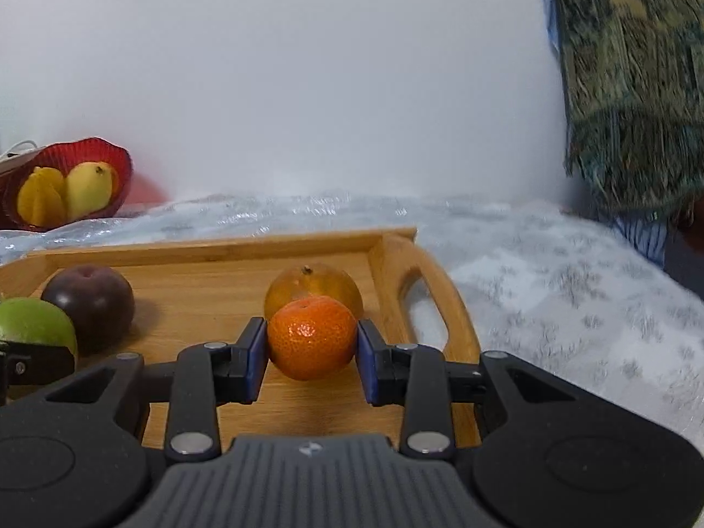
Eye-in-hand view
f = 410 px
> To wedge a folded napkin into the gap between the green fruit at (x=24, y=320) and the small orange at (x=311, y=334), which side of the small orange at (x=311, y=334) should it go against, from the camera's view: right or left?
left
> Which side of the larger brownish orange at (x=317, y=278), right or left as the camera sees it, would you poke so that it slides farther from the green fruit at (x=24, y=320)?
left
> Would a gripper entering from the right border of the photo reach the tray at (x=200, y=290) sooner than one entering from the left border?
no
